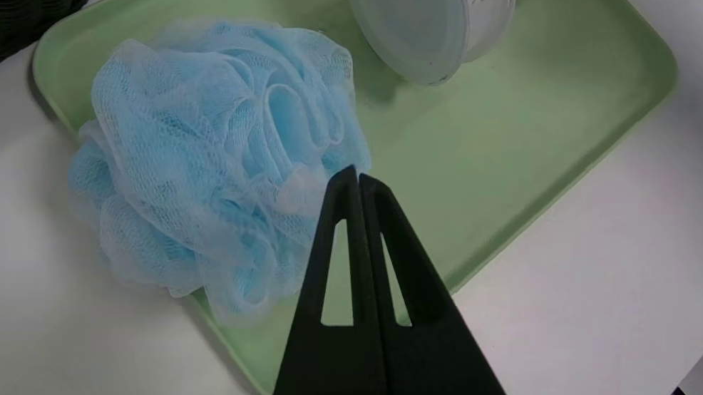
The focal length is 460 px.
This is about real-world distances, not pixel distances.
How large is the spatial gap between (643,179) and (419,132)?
0.170 m

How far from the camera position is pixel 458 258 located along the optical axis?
29.3cm

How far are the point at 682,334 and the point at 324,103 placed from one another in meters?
0.293

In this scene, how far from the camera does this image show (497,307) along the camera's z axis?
0.960 feet

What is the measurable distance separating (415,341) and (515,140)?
27.6 cm

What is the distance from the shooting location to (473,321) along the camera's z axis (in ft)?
0.941

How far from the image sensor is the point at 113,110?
164 mm

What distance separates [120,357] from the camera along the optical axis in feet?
0.772

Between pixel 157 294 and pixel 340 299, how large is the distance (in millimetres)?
102

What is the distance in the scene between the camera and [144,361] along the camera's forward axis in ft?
0.779

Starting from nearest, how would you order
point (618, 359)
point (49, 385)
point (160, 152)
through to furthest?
point (160, 152) < point (49, 385) < point (618, 359)

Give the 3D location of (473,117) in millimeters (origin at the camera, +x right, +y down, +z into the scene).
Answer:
(83, -55, 320)

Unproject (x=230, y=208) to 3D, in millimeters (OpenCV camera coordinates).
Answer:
(-45, 4, 169)

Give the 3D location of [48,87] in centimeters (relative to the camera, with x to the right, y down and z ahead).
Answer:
(-17.6, -6.4, 25.2)

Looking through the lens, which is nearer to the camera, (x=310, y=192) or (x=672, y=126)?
(x=310, y=192)

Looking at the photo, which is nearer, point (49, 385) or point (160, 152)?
point (160, 152)

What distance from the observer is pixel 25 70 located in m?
0.260

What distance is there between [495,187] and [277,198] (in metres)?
0.187

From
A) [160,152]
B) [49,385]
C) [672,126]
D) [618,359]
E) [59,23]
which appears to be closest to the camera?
[160,152]

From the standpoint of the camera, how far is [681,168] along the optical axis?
1.156 feet

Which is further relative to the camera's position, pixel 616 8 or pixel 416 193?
pixel 616 8

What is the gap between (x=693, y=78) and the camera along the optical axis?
377 mm

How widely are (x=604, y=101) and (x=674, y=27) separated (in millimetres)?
106
